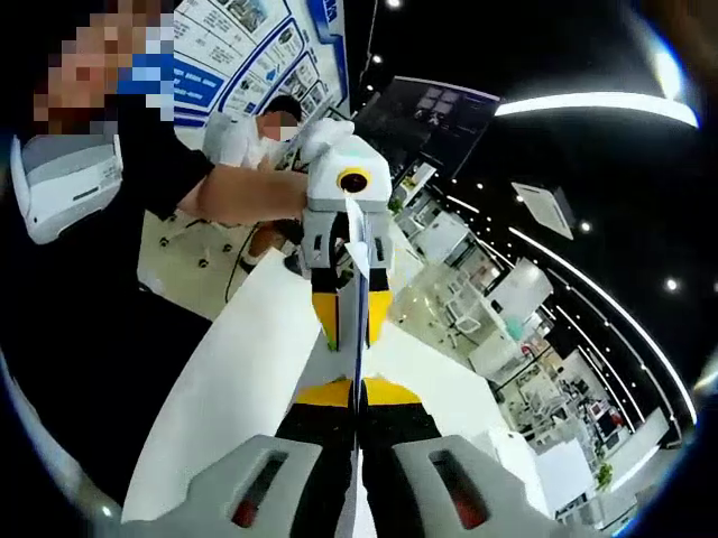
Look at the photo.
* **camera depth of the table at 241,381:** 319 mm
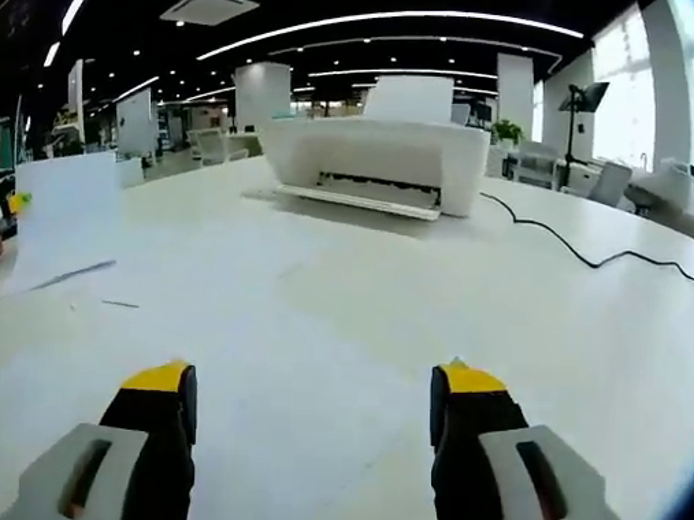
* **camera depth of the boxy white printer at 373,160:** 472 mm
